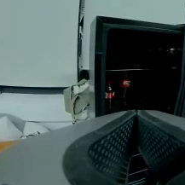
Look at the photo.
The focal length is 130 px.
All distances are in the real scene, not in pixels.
[INFO] pixel <64, 114> / pixel <80, 76> distance: 0.36 meters
[INFO] relative depth pixel <31, 99> wrt pixel <16, 21>: 0.31 meters
[INFO] estimated depth of pixel <80, 76>: 1.22 meters
[INFO] pixel <30, 28> observed depth: 0.99 meters
[INFO] 3D dist pixel <30, 28> to pixel <27, 63>: 0.29 meters
[INFO] viewer distance to pixel <153, 3>: 0.89 meters
[INFO] pixel <64, 114> depth: 1.13 meters
